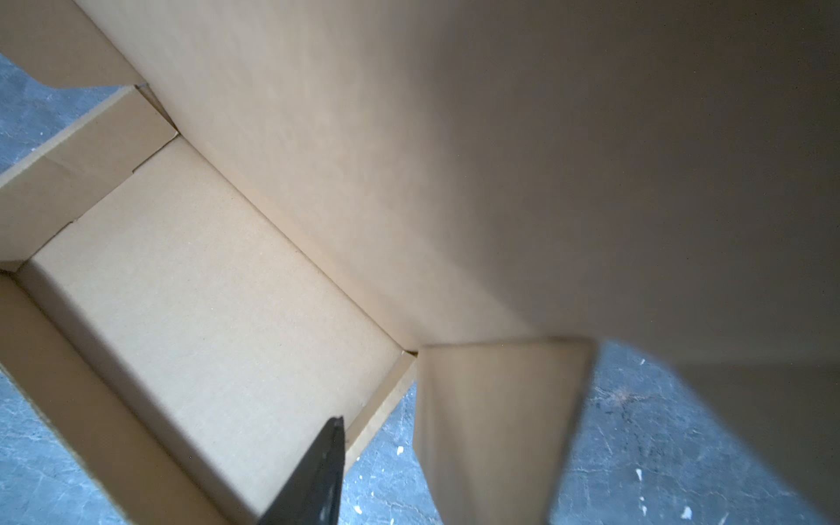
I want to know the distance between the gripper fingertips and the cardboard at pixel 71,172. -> 26.9 cm
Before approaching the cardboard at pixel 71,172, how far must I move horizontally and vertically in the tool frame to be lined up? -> 22.5 cm to the left / 5.1 cm up
